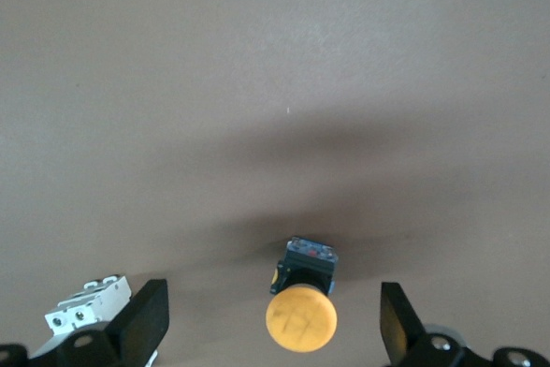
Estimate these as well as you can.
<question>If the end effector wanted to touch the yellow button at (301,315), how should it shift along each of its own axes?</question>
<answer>Right: 0.4 inches / down: 1.1 inches / forward: 1.1 inches</answer>
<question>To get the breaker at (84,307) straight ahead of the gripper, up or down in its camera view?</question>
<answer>Down</answer>
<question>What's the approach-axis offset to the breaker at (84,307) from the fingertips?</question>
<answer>Approximately 3.0 inches</answer>
